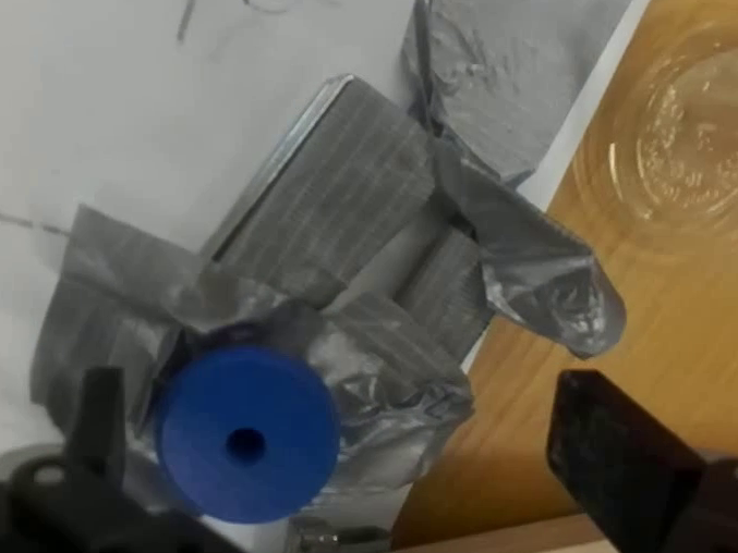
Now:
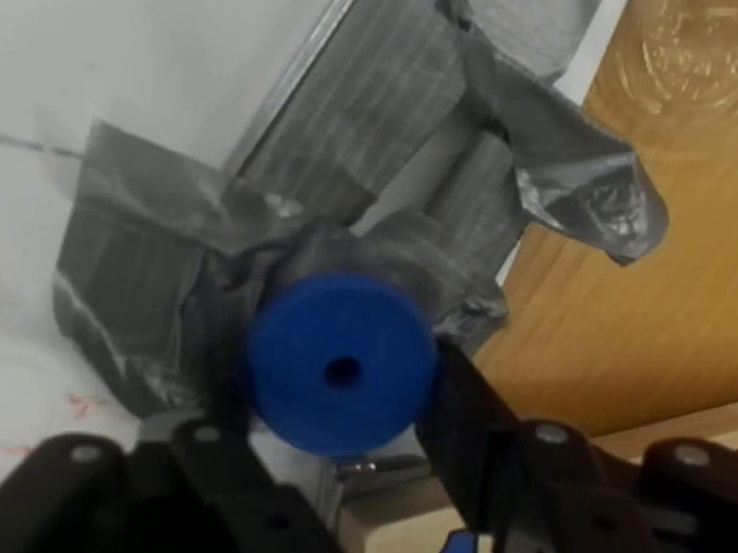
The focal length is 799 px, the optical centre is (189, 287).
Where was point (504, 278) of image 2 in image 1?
[469, 365]
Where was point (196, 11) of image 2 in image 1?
[185, 105]
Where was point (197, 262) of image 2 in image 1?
[174, 338]
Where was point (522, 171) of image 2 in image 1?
[488, 266]
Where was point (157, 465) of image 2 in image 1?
on the gripper
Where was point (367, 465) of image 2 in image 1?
[330, 537]
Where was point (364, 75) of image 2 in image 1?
[341, 173]
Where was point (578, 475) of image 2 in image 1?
on the gripper
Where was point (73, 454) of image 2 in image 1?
on the gripper
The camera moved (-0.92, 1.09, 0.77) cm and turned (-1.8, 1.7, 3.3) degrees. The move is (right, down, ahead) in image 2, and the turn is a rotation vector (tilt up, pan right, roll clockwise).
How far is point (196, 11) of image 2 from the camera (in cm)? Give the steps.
In image 1: (185, 105)
Lens distortion: small
With the camera's turn undone = (185, 105) rotated by (1.8, -1.7, -3.3) degrees = (150, 79)
Parallax in y = 79 - 11 = 68 px
Pixels from centre = 79 - 287 = -208 px
Depth = (focal length · move down - pixels from centre · move ahead) / parallax = (799 · 1.09 - (-208) · 0.77) / 68 = (870.91 - (-160.16)) / 68 = 1031.07 / 68 = 15.2 cm
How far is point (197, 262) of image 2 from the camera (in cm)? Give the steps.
In image 1: (174, 338)
Lens distortion: small
With the camera's turn undone = (174, 338) rotated by (1.8, -1.7, -3.3) degrees = (153, 314)
Parallax in y = 314 - 262 = 52 px
Pixels from centre = 314 - 287 = 27 px
Depth = (focal length · move down - pixels from centre · move ahead) / parallax = (799 · 1.09 - 27 · 0.77) / 52 = (870.91 - 20.79) / 52 = 850.12 / 52 = 16.3 cm
